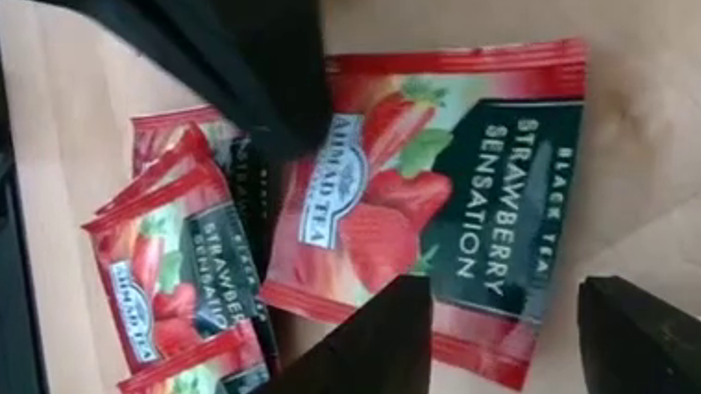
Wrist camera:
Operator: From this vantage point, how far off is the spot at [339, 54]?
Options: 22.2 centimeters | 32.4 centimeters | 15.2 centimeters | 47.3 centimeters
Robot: 15.2 centimeters
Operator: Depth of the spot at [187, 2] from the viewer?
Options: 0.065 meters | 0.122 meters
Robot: 0.122 meters
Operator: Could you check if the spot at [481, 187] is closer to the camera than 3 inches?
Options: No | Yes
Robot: No
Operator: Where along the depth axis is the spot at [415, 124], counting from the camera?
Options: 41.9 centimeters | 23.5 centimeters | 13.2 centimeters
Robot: 13.2 centimeters
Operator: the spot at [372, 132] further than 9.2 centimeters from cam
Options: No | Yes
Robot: Yes
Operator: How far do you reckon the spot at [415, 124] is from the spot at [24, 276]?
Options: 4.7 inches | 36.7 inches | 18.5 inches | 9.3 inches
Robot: 9.3 inches
